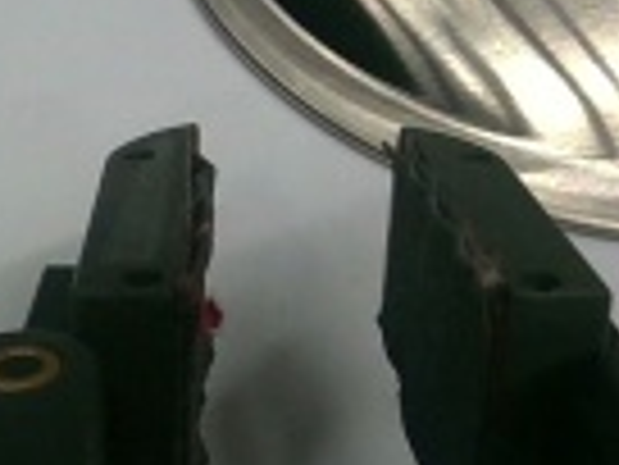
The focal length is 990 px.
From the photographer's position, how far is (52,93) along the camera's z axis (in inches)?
5.50

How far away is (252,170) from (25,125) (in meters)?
0.033

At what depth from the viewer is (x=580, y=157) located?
140 millimetres

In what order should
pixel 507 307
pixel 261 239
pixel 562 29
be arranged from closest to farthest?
pixel 507 307 → pixel 261 239 → pixel 562 29

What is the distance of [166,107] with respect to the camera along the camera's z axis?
0.461 feet

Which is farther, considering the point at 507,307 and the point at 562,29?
the point at 562,29

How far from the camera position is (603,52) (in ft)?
0.492

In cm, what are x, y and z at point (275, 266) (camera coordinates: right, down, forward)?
(-0.5, 0.4, 12.8)

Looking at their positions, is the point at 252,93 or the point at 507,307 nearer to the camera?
the point at 507,307

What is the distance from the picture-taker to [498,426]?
7.6 cm

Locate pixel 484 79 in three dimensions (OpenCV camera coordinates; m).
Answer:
(0.025, -0.022, 0.145)

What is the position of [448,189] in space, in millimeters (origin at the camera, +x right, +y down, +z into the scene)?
(12, -4, 87)

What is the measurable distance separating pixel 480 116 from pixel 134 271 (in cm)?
8.0

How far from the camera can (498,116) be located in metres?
0.142

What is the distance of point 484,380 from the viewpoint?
0.245ft

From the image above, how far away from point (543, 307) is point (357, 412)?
5.0 cm

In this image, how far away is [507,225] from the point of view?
0.081 m

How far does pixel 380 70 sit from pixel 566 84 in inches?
1.06

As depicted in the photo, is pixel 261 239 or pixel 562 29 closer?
pixel 261 239

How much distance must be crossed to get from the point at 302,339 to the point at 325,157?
2.8 cm

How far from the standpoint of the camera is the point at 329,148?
13.9 centimetres

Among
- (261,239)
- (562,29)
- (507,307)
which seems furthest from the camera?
(562,29)
